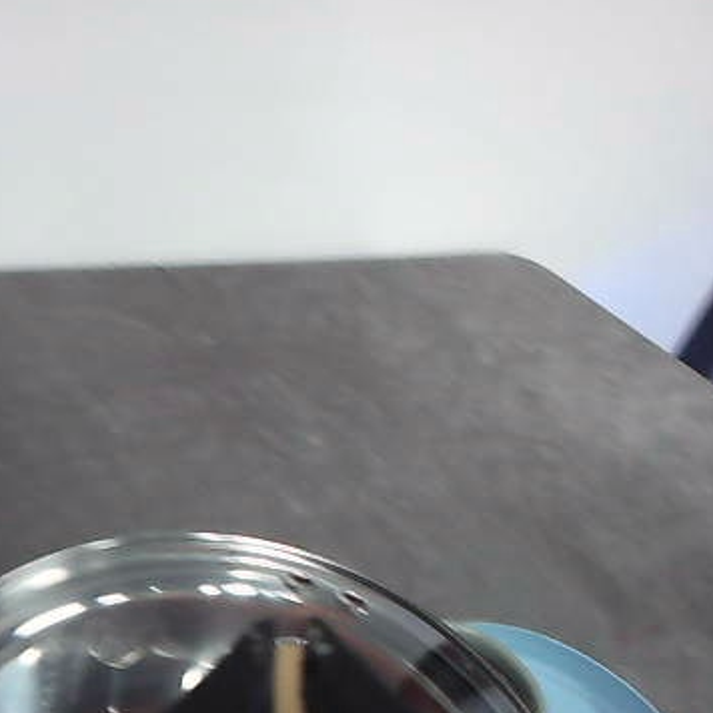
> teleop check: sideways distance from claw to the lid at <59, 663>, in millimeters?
left: 88 millimeters
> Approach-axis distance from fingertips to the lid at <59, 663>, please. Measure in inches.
about 7.3 inches
